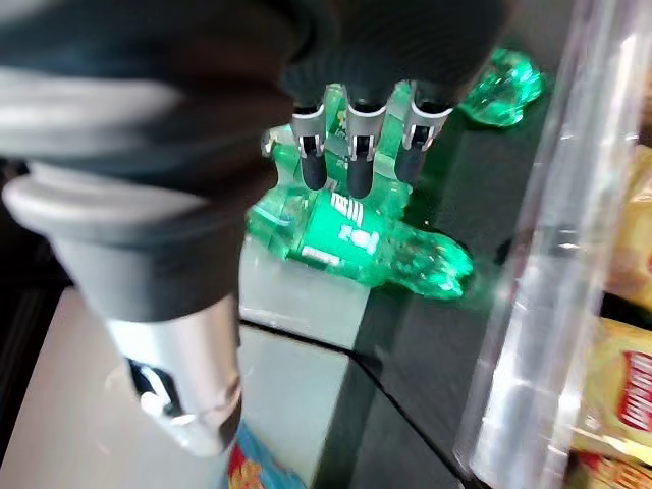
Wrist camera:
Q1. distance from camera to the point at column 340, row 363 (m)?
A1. The point at column 340, row 363 sits about 0.436 meters away.

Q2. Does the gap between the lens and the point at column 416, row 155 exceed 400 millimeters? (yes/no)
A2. No

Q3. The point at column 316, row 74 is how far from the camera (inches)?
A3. Somewhere near 2.9 inches.

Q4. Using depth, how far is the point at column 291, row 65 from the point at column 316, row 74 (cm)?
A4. Approximately 1.2 centimeters.

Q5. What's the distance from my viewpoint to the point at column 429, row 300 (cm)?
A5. 31.0 centimeters.

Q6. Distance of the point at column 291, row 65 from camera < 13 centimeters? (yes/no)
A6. Yes

